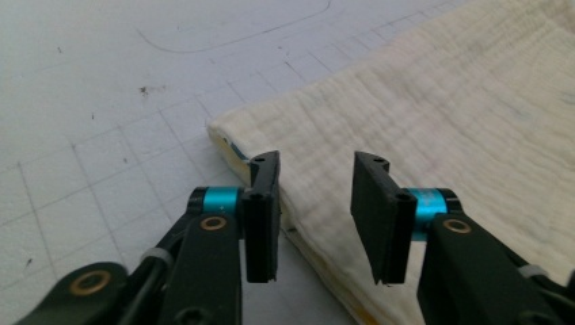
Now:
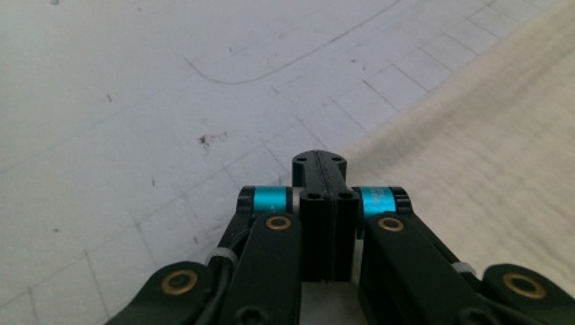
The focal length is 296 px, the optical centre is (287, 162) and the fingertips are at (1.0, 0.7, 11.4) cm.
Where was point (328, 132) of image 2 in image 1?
[251, 93]
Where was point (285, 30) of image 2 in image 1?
[227, 19]
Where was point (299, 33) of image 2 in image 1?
[238, 23]
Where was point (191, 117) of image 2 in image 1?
[135, 72]
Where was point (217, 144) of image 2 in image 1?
[155, 93]
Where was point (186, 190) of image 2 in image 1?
[122, 124]
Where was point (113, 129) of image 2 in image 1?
[60, 74]
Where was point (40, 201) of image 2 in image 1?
out of view
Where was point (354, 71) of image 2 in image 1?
[279, 54]
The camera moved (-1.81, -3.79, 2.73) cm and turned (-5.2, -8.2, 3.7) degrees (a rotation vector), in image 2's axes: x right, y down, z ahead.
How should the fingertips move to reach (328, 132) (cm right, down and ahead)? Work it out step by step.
Match in image 1: (251, 93)
Lens distortion: small
Corrected for the turn = (251, 93) rotated by (5.2, 8.2, -3.7) degrees = (288, 66)
Parallax in y = 66 - 132 = -66 px
Pixels from centre = 66 - 162 = -96 px
Depth = (focal length * move down - pixels from centre * move ahead) / parallax = (296 * (-3.79) - (-96) * 2.73) / (-66) = (-1121.84 - (-262.08)) / (-66) = -859.76 / (-66) = 13.0 cm
Right of the camera = (x - centre x) * depth / focal length = (328 - 287) * 13.0 / 296 = 1.8 cm
Down from the camera = (y - centre y) * depth / focal length = (132 - 162) * 13.0 / 296 = -1.3 cm
Offset = (right, down, depth) - fingertips = (1.8, -1.3, 13.0) - (1.0, 0.7, 11.4) = (0.8, -2.0, 1.6) cm
Would closing now pinch that exact spot? no
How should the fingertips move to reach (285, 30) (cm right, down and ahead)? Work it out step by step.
Match in image 1: (227, 19)
Lens distortion: small
Corrected for the turn = (227, 19) rotated by (5.2, 8.2, -3.7) degrees = (258, -9)
Parallax in y = -9 - 30 = -39 px
Pixels from centre = -9 - 162 = -171 px
Depth = (focal length * move down - pixels from centre * move ahead) / parallax = (296 * (-3.79) - (-171) * 2.73) / (-39) = (-1121.84 - (-466.83)) / (-39) = -655.01 / (-39) = 16.8 cm
Right of the camera = (x - centre x) * depth / focal length = (285 - 287) * 16.8 / 296 = -0.1 cm
Down from the camera = (y - centre y) * depth / focal length = (30 - 162) * 16.8 / 296 = -7.5 cm
Offset = (right, down, depth) - fingertips = (-0.1, -7.5, 16.8) - (1.0, 0.7, 11.4) = (-1.1, -8.2, 5.4) cm
Would closing now pinch that exact spot? no
